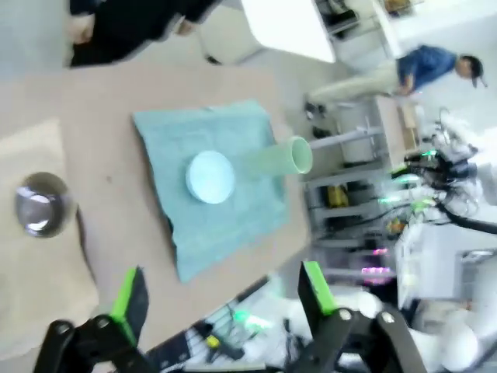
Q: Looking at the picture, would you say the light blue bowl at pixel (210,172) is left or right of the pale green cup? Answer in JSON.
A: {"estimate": "left"}
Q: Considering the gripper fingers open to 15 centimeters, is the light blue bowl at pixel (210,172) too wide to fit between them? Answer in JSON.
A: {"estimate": false}
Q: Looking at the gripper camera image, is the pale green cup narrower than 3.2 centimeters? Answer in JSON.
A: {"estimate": false}
